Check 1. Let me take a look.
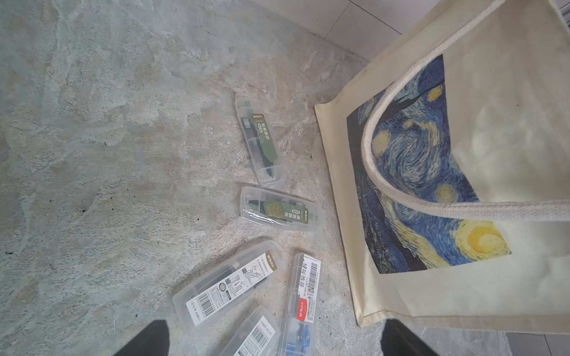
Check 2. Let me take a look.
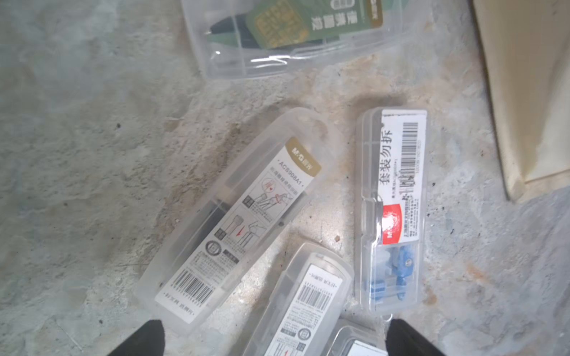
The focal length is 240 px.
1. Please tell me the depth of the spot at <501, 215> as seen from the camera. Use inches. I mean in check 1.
About 7.4 inches
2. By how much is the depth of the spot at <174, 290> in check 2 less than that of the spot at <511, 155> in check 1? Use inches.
2.5 inches
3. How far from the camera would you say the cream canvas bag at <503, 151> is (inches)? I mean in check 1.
About 7.8 inches
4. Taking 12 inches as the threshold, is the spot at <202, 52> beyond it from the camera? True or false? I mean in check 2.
False
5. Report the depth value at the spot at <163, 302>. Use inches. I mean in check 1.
About 9.3 inches
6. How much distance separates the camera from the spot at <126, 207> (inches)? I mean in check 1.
About 9.7 inches
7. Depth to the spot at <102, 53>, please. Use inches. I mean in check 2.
About 4.7 inches
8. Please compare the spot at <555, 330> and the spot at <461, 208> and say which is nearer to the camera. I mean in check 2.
The spot at <461, 208>
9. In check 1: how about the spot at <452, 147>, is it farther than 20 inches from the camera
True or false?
False
